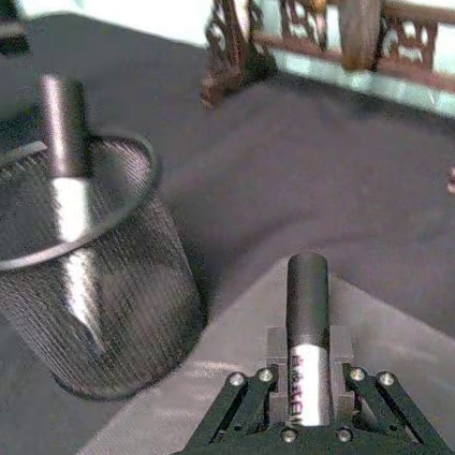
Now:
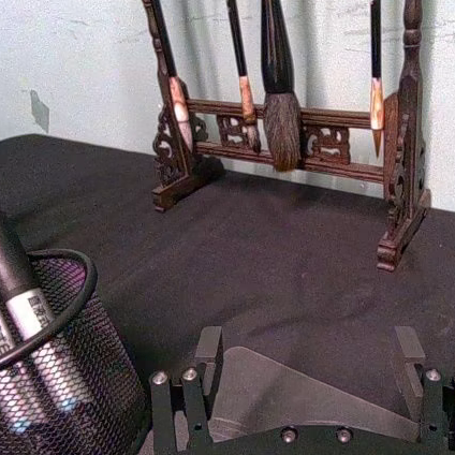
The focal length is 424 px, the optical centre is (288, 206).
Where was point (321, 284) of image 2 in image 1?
[385, 202]
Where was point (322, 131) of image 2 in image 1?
[405, 29]
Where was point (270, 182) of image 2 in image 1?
[327, 87]
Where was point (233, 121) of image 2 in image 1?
[298, 9]
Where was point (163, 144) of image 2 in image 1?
[216, 30]
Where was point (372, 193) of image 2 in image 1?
[444, 110]
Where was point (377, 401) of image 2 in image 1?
[446, 332]
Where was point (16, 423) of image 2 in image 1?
[76, 311]
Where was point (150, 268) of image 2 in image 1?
[198, 166]
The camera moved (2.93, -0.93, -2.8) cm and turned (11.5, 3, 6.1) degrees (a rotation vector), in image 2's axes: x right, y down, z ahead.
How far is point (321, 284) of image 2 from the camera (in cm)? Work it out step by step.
Same point in image 1: (385, 202)
Lens distortion: small
Without the rotation = (385, 202) rotated by (-11.5, -3, -6.1) degrees = (367, 278)
Parallax in x = 367 - 321 = 46 px
Pixels from centre = 367 - 288 = 79 px
Depth = (focal length × move right - pixels from centre × move ahead) / parallax = (424 × 2.93 - 79 × (-2.8)) / 46 = (1242.32 - (-221.2)) / 46 = 1463.52 / 46 = 31.8 cm
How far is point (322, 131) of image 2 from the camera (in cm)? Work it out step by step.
Same point in image 1: (405, 29)
Lens distortion: small
Without the rotation = (405, 29) rotated by (-11.5, -3, -6.1) degrees = (361, 114)
Parallax in x = 361 - 322 = 39 px
Pixels from centre = 361 - 288 = 73 px
Depth = (focal length × move right - pixels from centre × move ahead) / parallax = (424 × 2.93 - 73 × (-2.8)) / 39 = (1242.32 - (-204.4)) / 39 = 1446.72 / 39 = 37.1 cm
